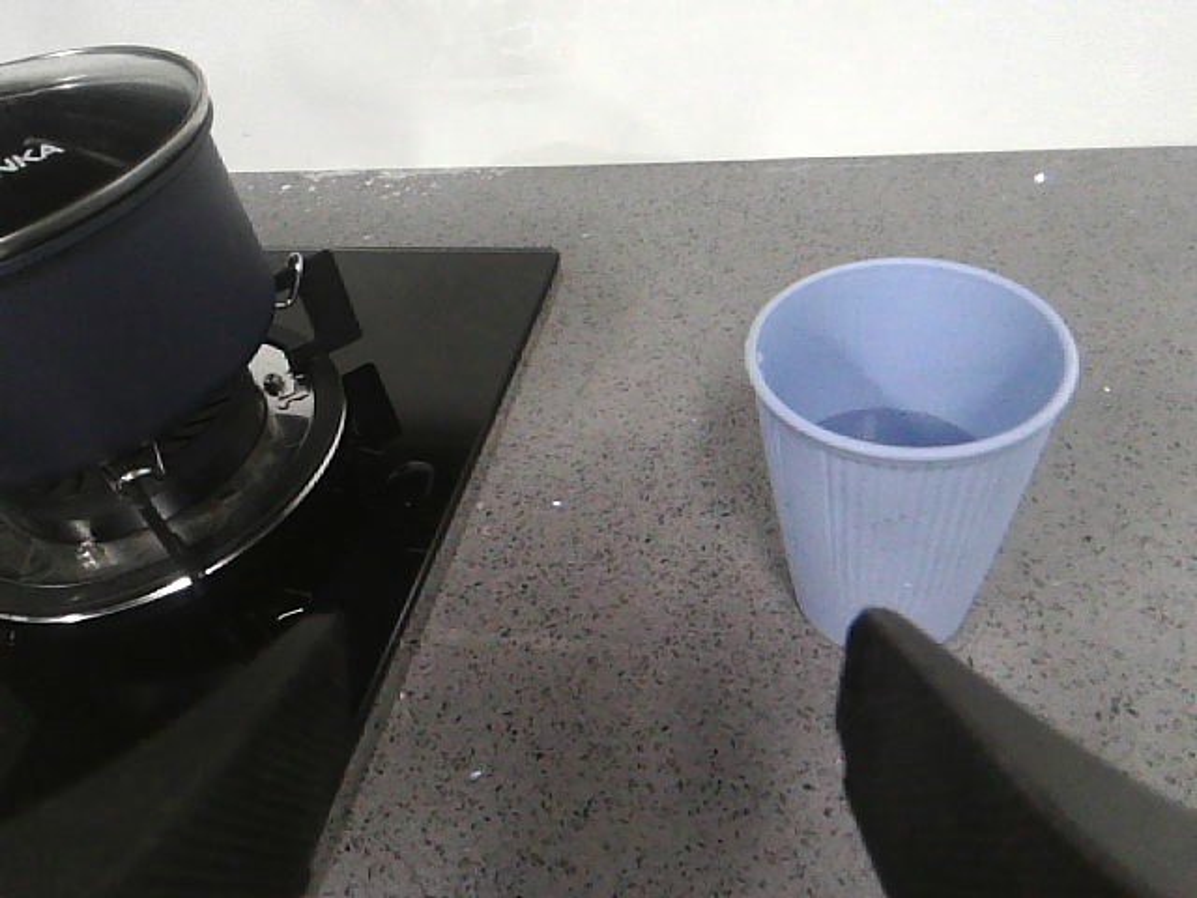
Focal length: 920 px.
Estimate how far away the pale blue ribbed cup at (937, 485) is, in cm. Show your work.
True size ≈ 11.1 cm
Edge pixels: (891, 259), (965, 616)
Size in pixels = √((965 − 891)² + (616 − 259)²) = 365 px
Depth = focal length × true size / size in pixels = 920 × 11.1 / 365 = 28.0 cm
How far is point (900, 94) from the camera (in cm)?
49.2
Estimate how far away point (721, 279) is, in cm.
45.8
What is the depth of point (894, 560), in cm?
25.1
